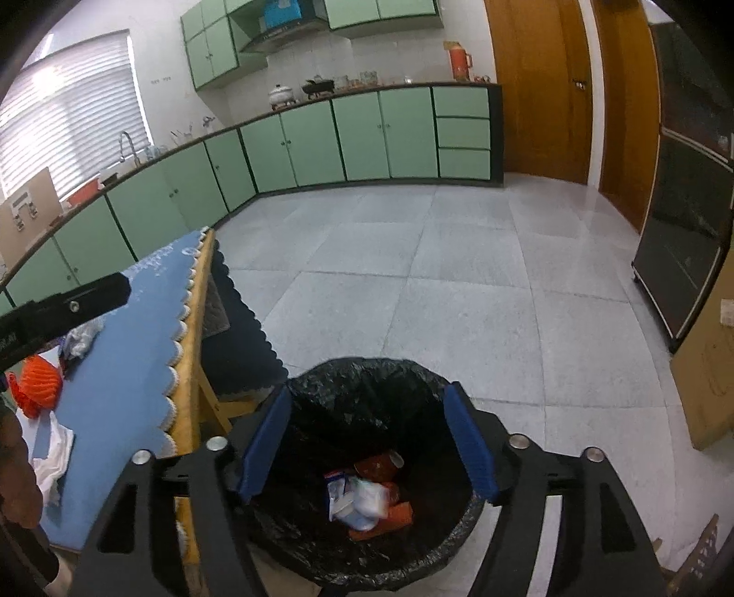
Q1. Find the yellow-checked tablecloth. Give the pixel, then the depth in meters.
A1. There isn't a yellow-checked tablecloth in this view.

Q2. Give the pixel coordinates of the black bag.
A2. (x=367, y=395)

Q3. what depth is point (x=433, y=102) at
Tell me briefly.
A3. Its depth is about 1.46 m.

